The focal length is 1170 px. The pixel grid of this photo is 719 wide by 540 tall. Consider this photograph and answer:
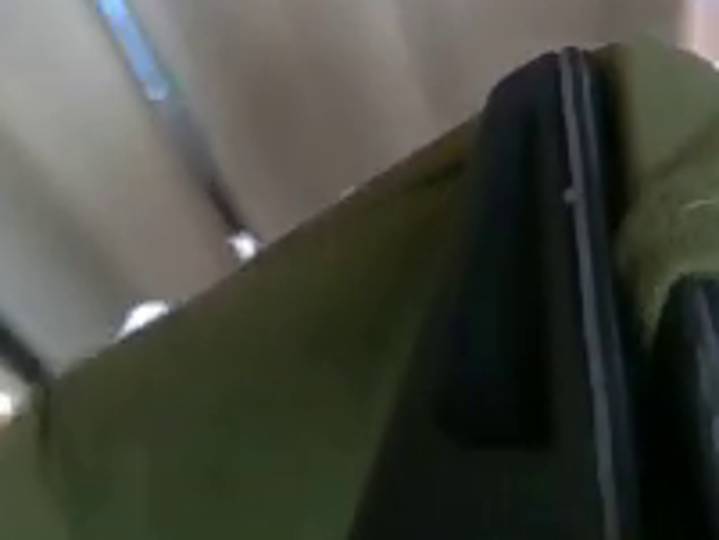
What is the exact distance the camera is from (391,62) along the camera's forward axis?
1.109 m

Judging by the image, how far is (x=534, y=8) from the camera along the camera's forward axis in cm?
114.2

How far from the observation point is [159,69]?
97.5 cm

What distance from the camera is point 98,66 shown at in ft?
3.115
